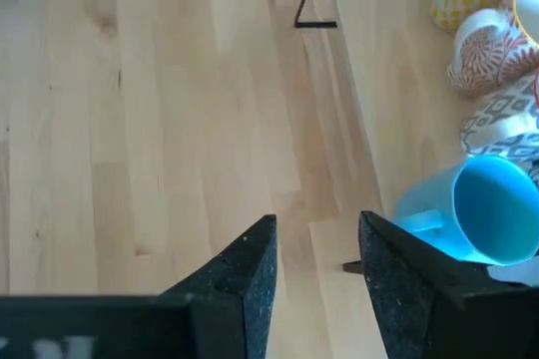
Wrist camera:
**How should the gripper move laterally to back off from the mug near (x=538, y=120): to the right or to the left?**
Left

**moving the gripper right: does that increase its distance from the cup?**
No

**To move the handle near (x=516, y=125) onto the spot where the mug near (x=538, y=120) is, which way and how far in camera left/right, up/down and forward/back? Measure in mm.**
13 mm right, 3 mm up, 8 mm back

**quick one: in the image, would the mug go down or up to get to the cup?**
Down

